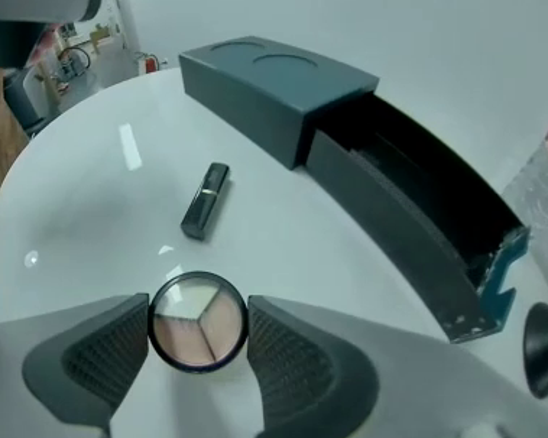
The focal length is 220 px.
Estimate the distance from the camera to the round compact seen at (197, 324). -> 10.0 cm
Estimate the distance from the camera to point (259, 346). -> 9.9 cm
Estimate the distance from the camera to point (55, 246). -> 14.0 cm
Estimate the distance from the camera to point (295, 93). -> 19.3 cm
Estimate the distance from the camera to point (365, 299). -> 16.9 cm
Estimate the distance from the camera to point (74, 297). -> 12.4 cm
Tell me the distance from the camera to point (197, 382). -> 12.0 cm
How far into the scene is point (122, 178), counting from the camera? -> 19.6 cm
